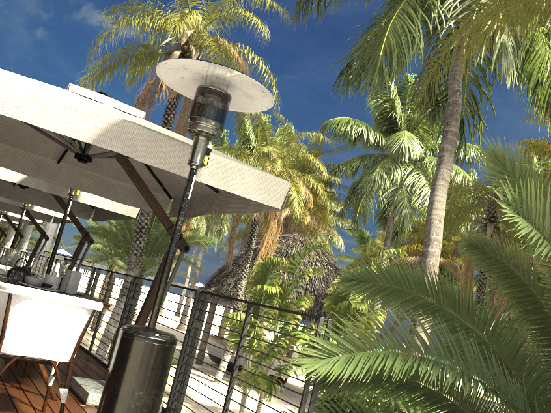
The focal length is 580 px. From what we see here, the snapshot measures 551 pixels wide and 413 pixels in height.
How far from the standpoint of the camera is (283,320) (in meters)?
14.0

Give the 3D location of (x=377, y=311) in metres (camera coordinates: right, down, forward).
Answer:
(2.33, 2.39, 13.13)

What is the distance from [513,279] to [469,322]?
3.07ft

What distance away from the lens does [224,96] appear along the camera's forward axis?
3.28 meters

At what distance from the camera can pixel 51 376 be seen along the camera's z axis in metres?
3.82

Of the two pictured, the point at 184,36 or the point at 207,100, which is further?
the point at 184,36

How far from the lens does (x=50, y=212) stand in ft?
31.9

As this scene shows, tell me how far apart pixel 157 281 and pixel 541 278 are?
320 centimetres

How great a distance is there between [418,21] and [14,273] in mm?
9333

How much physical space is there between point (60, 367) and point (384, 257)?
8878 mm

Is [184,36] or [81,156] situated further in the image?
[184,36]

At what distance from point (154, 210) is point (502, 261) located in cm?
315

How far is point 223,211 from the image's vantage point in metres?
4.99

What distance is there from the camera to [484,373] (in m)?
3.48

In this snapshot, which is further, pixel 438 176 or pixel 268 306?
pixel 438 176

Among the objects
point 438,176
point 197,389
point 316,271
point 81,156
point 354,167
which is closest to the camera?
point 81,156

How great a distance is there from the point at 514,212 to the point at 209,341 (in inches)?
959

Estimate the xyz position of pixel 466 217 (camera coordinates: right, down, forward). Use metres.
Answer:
(6.68, 0.37, 19.92)

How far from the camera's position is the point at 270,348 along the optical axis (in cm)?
1321

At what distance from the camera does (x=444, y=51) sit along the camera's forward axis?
7078 millimetres

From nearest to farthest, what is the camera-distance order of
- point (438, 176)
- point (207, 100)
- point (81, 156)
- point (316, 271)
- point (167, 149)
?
point (207, 100) < point (167, 149) < point (81, 156) < point (438, 176) < point (316, 271)

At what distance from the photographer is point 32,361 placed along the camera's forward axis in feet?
12.4

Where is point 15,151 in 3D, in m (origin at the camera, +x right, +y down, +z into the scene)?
(-2.40, -0.51, 5.44)
